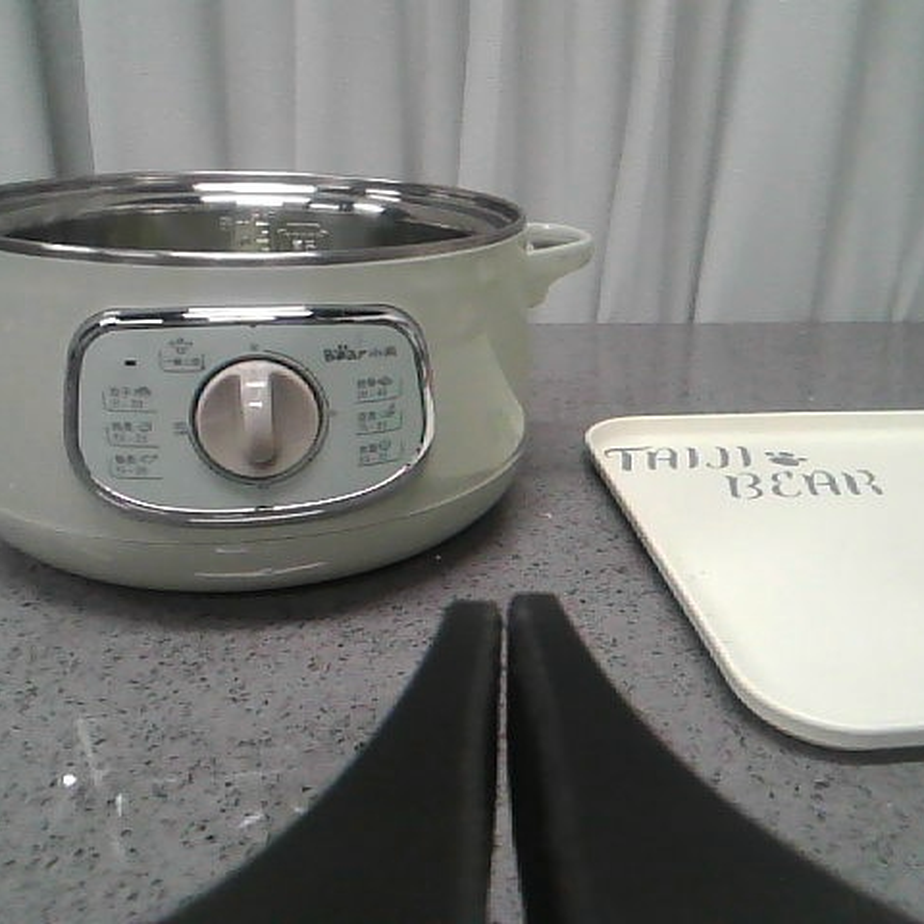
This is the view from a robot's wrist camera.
Operator: How much more forward travel do the fingers need to be level with the white cooker, in centimetres?
Robot: 18.8 cm
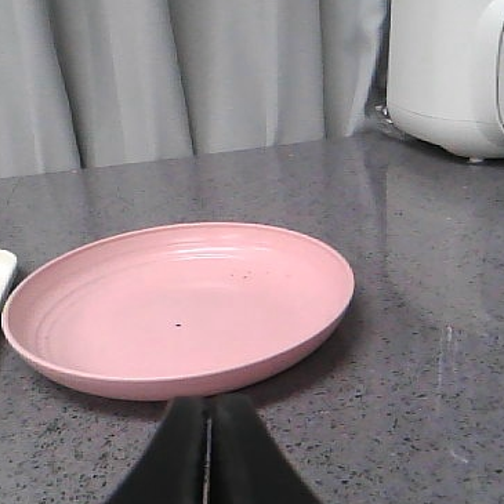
Operator: How much more forward travel do the fingers need to be level with the pink plate, in centimetres?
Robot: 27.6 cm
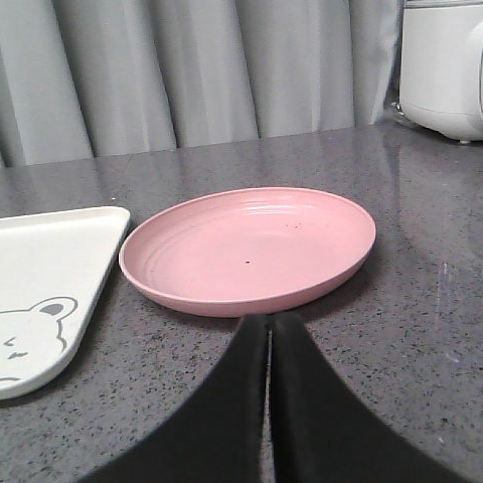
Operator: How much more forward travel do the fingers need to be level with the pink plate, in centimetres?
Robot: 27.6 cm
